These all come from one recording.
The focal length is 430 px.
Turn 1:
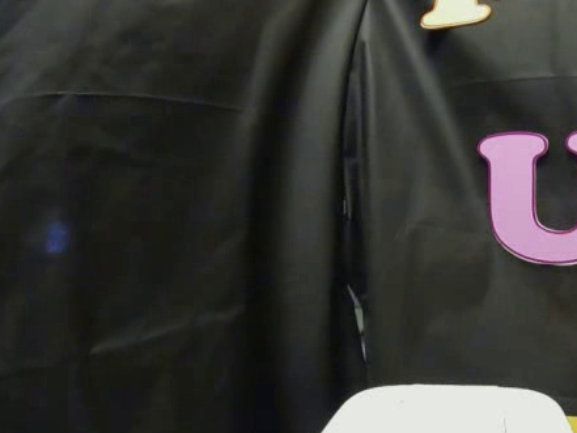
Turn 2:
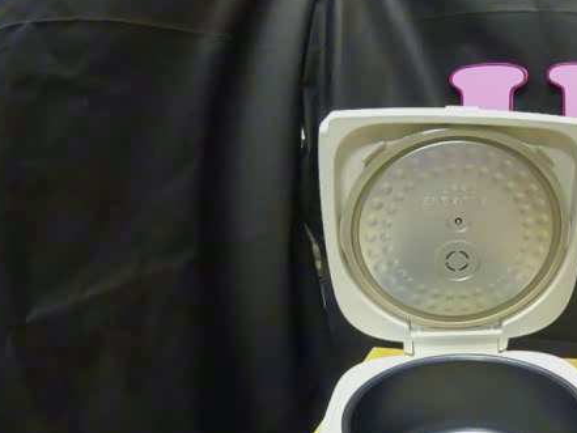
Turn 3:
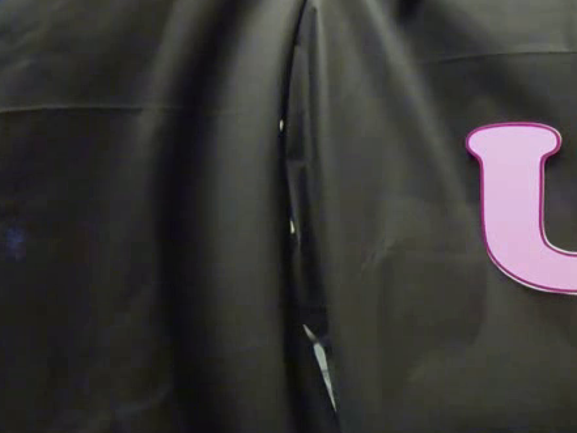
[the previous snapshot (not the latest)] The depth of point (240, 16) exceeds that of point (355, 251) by 299 millimeters.
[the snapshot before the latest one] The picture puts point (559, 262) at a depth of 299 millimeters.
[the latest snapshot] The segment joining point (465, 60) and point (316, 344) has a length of 553 millimeters.
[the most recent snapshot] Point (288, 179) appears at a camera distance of 675 millimeters.
